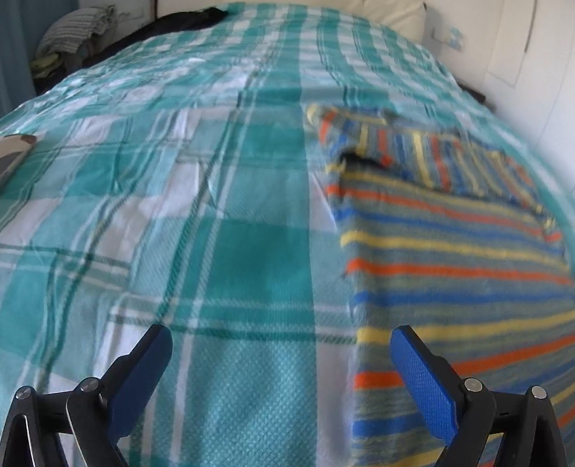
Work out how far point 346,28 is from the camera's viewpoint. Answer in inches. approximately 40.9 in
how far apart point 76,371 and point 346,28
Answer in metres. approximately 1.515 m
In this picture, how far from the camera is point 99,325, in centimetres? approximately 13.3 cm
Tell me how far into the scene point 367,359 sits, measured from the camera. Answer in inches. approximately 5.5 in
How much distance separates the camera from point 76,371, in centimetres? approximately 10.9 cm
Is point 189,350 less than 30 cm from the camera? yes
